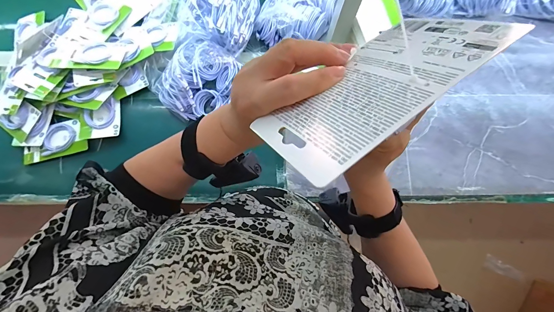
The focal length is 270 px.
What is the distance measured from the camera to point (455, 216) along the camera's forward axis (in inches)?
61.95

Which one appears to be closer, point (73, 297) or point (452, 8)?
point (73, 297)

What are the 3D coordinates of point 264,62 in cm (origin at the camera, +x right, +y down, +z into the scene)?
(-1.0, -7.3, 20.8)

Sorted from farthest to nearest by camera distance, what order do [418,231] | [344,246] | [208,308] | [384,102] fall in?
[418,231]
[344,246]
[208,308]
[384,102]

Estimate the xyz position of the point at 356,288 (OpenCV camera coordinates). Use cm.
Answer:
(6.8, 11.4, 23.0)

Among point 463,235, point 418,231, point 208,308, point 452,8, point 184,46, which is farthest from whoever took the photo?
point 418,231

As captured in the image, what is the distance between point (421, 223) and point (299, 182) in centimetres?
134.4

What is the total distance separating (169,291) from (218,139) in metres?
0.142

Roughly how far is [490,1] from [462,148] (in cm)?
46.0

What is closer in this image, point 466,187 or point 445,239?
point 466,187

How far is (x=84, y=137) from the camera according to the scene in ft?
2.446

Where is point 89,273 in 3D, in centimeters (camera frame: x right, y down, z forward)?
(-14.4, 9.1, 20.6)

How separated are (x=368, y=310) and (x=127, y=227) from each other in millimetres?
240

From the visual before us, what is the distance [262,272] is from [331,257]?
68 mm

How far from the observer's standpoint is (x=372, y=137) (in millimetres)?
153

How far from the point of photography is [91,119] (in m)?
0.754

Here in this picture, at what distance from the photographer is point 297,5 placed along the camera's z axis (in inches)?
29.79

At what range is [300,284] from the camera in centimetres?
23.4

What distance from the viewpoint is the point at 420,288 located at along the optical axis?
331mm

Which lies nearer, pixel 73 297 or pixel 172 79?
pixel 73 297

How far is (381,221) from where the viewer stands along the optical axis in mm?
325

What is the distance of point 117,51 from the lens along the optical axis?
2.461 ft

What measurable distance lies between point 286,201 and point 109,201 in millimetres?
216
